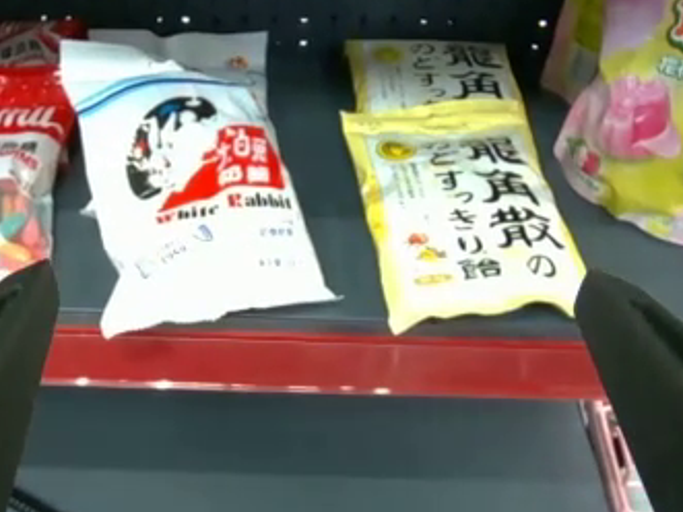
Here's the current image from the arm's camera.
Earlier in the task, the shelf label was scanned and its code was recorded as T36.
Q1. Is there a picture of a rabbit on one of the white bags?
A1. Yes, a rabbit is pictured on the front white bag.

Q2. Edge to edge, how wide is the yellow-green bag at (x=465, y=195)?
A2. Close to 0.105 m.

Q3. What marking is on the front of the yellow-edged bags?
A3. Large black Japanese characters

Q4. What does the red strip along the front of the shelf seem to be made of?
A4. It seems to be made of shiny painted metal or plastic.

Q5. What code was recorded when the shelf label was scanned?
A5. The recorded code was T36.

